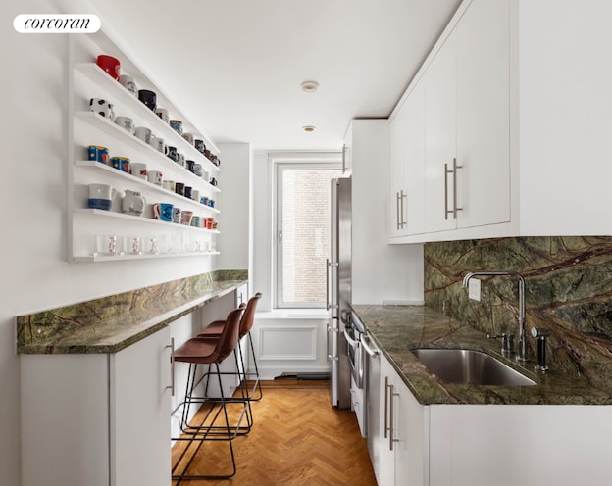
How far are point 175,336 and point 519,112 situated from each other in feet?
8.30

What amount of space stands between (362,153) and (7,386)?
2.55m

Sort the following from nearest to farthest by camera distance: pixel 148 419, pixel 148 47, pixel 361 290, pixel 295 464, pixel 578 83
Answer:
pixel 578 83 → pixel 148 419 → pixel 148 47 → pixel 295 464 → pixel 361 290

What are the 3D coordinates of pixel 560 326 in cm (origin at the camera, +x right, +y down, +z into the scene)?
(92, 30, 135)

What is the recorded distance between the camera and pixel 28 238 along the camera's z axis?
137cm

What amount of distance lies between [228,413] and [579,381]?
2.64 metres

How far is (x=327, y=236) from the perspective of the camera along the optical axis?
4.20 metres

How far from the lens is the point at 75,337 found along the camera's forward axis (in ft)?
4.72

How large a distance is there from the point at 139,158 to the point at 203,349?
4.18 ft

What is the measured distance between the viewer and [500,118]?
1219mm

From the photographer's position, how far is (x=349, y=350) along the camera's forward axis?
286 centimetres

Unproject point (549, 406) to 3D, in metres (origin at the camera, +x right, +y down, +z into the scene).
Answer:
(0.71, 0.48, 1.09)

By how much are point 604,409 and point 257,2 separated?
1.96 m

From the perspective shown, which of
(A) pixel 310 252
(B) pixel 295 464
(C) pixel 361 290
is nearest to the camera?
(B) pixel 295 464

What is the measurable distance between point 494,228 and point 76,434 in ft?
5.35

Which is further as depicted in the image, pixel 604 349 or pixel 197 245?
pixel 197 245

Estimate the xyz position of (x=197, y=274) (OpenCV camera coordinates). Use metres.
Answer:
(-0.94, 0.28, 3.24)

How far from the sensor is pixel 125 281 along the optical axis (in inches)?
80.1

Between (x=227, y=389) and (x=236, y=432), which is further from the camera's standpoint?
(x=227, y=389)

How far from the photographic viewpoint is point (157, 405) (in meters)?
1.70

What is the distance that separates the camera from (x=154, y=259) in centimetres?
243

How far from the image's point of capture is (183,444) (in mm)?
2692

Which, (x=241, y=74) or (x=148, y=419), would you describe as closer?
(x=148, y=419)
